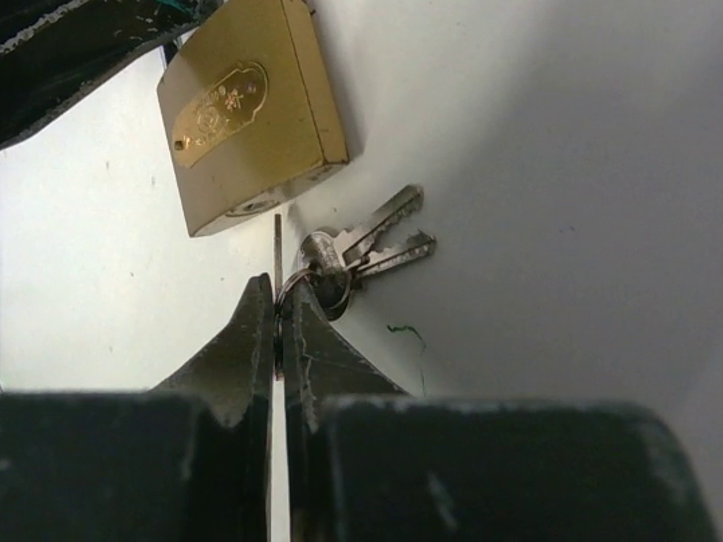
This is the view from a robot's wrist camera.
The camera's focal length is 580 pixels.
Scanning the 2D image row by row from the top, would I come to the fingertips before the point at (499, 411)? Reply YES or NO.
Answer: YES
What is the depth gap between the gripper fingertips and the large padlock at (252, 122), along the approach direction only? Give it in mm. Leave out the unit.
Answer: 27
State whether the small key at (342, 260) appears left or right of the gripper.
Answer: right
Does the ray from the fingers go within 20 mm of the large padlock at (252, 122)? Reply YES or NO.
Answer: NO
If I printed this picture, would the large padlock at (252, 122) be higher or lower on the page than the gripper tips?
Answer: higher
